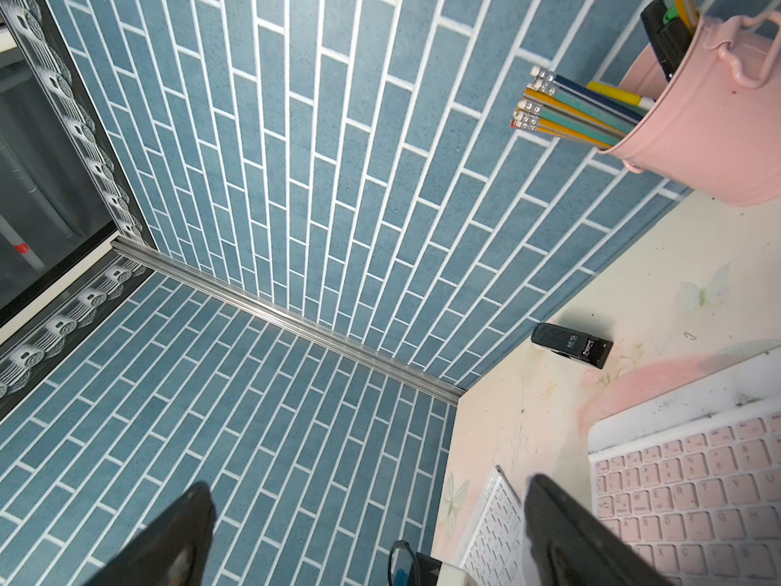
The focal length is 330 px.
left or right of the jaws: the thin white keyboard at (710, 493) right
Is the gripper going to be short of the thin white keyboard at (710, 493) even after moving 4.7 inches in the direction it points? no
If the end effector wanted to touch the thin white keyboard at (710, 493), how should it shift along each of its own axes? right by 8.6 inches, down by 4.1 inches, forward by 2.9 inches
